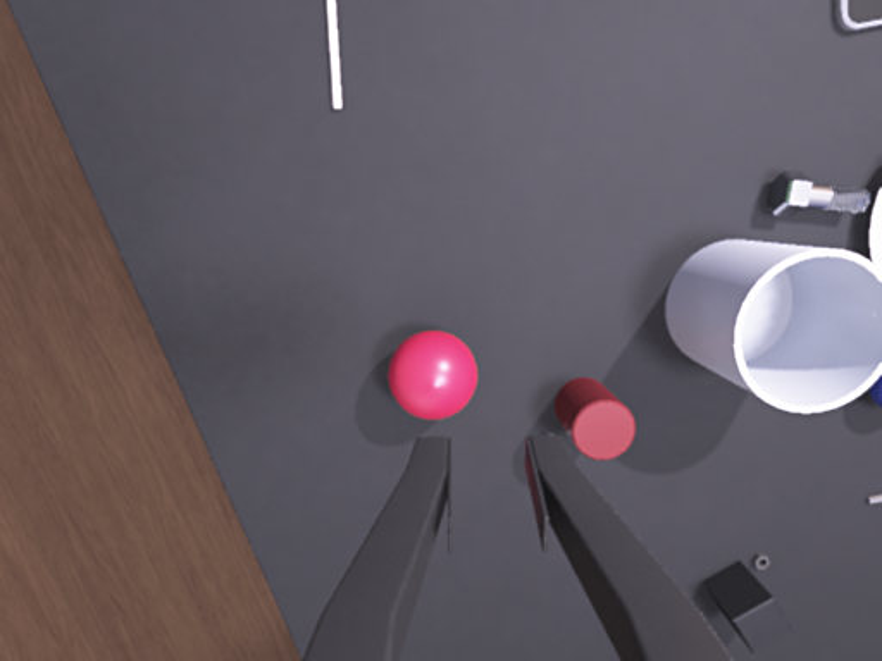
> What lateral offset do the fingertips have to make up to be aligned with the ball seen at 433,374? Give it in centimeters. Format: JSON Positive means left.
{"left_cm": 2}
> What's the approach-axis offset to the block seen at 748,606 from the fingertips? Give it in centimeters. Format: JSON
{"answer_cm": 17}
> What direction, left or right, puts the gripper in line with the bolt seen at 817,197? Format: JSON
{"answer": "right"}
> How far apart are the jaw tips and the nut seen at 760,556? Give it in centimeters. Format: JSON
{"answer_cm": 38}
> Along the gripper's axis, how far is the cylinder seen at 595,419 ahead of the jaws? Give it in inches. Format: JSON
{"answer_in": 7}
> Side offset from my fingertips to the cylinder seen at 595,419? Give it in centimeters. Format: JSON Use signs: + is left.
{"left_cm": -8}
